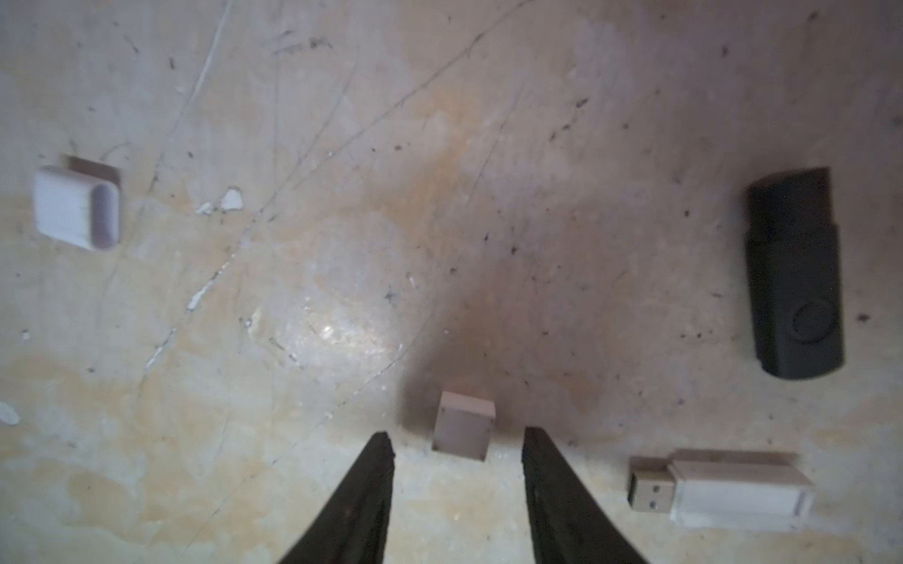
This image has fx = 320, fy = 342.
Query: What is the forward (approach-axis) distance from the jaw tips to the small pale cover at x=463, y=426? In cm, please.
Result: 0.8 cm.
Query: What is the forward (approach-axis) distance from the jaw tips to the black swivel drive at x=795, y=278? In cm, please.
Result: 1.4 cm.
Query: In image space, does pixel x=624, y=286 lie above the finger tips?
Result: Yes.
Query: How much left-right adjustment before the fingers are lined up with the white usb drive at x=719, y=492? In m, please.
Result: It comes to 0.086 m right.
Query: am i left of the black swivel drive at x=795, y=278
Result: Yes.
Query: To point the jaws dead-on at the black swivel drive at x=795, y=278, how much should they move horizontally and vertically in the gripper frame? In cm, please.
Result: Go 9.1 cm right and 5.0 cm up.
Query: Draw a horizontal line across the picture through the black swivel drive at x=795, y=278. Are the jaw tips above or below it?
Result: In the picture, the jaw tips are below the black swivel drive at x=795, y=278.
